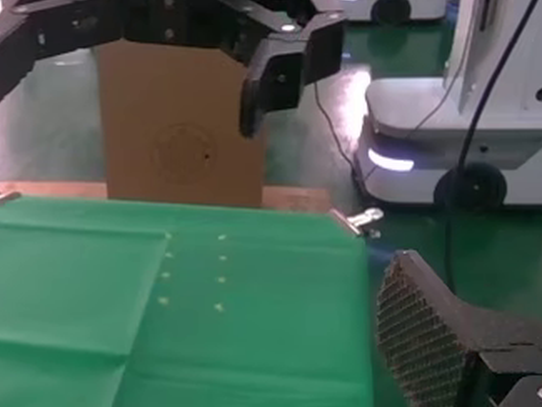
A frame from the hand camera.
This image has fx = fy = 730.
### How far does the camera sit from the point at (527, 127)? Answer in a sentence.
The camera depth at the point at (527, 127) is 2.18 metres.

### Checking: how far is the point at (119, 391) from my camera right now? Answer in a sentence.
The point at (119, 391) lies at roughly 0.77 metres from the camera.

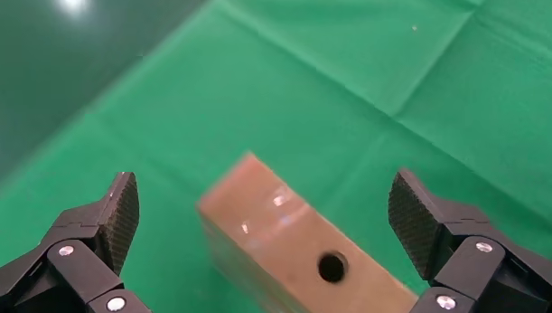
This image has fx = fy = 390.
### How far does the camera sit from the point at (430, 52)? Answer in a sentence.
The camera depth at the point at (430, 52) is 0.62 metres.

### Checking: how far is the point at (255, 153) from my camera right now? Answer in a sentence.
The point at (255, 153) lies at roughly 0.51 metres from the camera.

